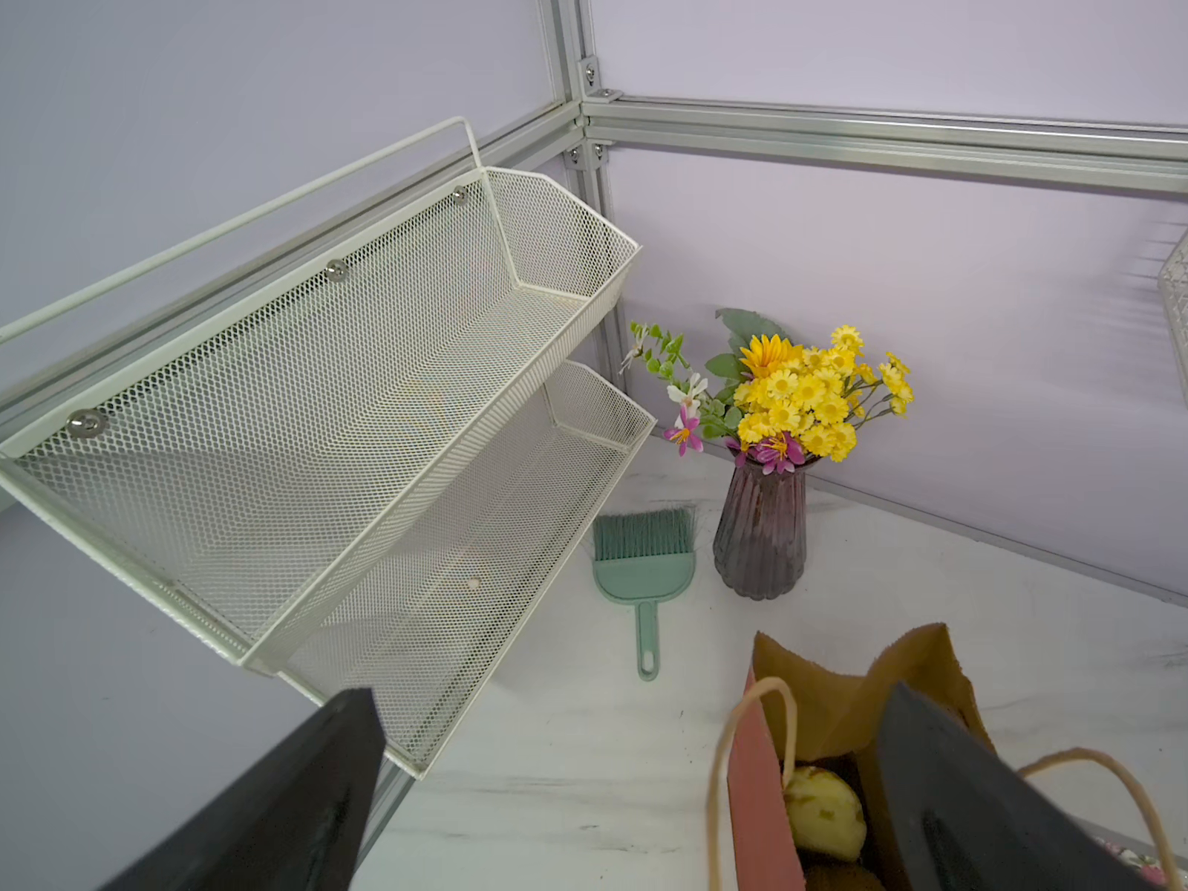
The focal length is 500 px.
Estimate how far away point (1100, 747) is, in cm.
44.4
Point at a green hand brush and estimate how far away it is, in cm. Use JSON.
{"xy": [644, 563], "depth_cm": 59.7}
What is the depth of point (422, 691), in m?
0.398
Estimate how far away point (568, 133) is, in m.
0.491
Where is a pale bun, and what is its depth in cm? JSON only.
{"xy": [822, 810], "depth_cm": 35.9}
